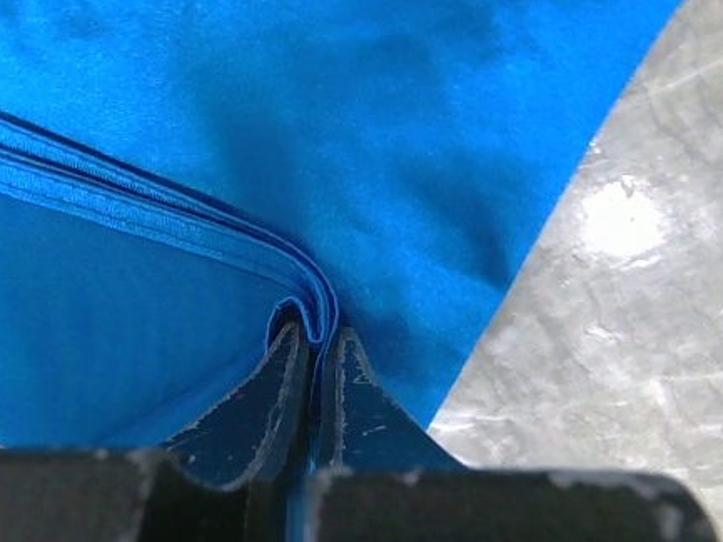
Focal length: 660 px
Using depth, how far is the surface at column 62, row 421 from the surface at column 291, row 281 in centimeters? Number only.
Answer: 7.1
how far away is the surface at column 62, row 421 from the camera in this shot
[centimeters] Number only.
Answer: 16.5
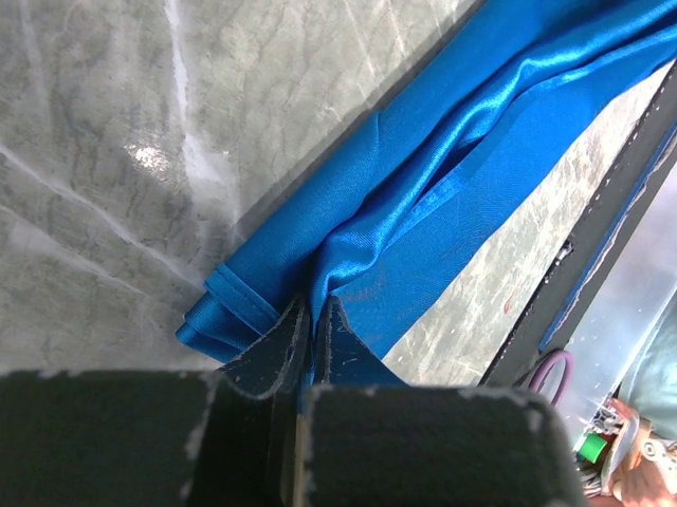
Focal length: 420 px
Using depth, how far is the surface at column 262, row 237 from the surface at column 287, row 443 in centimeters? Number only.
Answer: 8.0
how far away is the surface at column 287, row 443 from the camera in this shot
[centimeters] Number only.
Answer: 6.0
